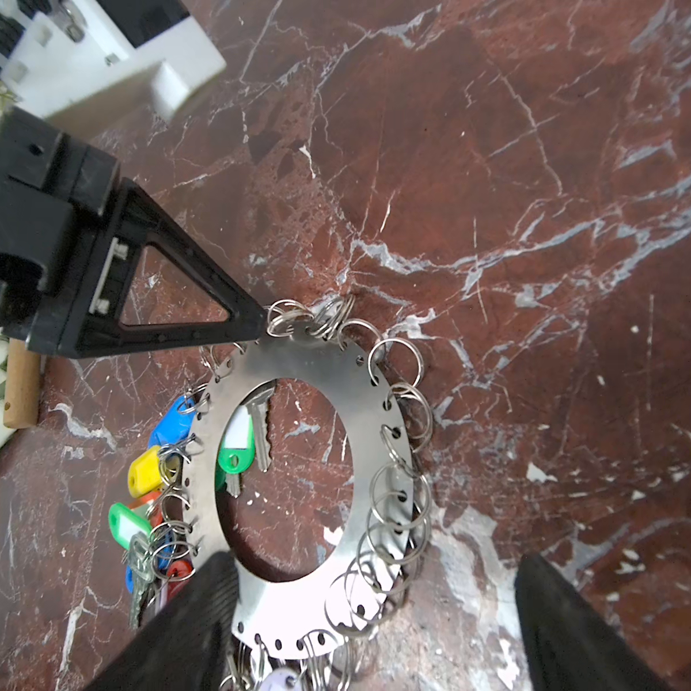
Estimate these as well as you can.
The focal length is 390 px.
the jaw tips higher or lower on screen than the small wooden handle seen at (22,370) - lower
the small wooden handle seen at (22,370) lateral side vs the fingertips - left
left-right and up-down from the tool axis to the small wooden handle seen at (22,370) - 309 mm to the left, 86 mm down
